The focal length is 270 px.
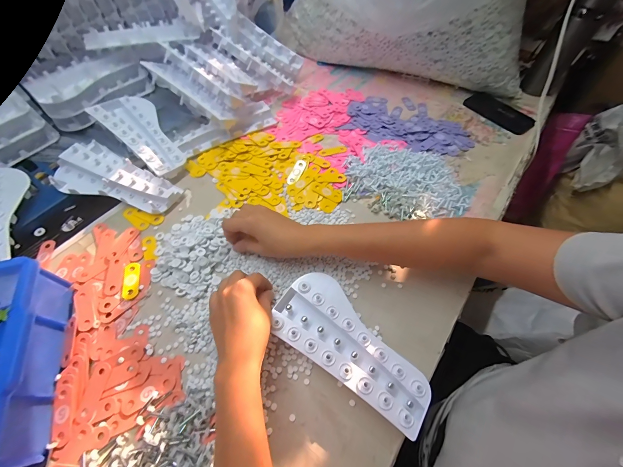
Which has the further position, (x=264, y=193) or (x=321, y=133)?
(x=321, y=133)

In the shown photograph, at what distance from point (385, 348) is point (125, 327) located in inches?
14.95

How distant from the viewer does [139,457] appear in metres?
0.316

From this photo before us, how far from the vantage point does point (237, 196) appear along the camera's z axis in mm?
526

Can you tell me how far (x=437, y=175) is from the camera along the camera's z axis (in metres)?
0.548

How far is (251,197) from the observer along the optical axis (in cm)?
52.6

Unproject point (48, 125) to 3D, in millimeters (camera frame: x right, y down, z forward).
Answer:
(-547, -225, 554)

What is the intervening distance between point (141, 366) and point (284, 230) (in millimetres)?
275

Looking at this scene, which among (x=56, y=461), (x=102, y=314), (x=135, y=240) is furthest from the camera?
(x=135, y=240)

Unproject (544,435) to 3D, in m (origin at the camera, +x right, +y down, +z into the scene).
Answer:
(0.222, 0.192, 0.253)

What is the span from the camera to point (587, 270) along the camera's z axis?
0.827 feet

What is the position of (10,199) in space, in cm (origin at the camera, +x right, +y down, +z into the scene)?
(-51.2, -5.8, 45.3)

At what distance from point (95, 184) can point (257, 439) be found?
0.532 m

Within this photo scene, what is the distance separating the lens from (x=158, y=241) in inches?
18.66

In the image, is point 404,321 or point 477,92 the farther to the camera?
point 477,92

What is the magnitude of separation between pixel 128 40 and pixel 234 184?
39.2 centimetres

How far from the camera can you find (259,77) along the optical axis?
67.2cm

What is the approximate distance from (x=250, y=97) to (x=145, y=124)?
0.235 m

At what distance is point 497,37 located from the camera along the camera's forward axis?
2.025 ft

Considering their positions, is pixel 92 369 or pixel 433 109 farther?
pixel 433 109

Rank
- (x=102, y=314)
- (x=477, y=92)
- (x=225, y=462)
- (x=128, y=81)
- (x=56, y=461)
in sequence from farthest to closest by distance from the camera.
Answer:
(x=477, y=92), (x=128, y=81), (x=102, y=314), (x=56, y=461), (x=225, y=462)

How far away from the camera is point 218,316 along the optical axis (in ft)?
1.091

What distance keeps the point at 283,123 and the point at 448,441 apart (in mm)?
667
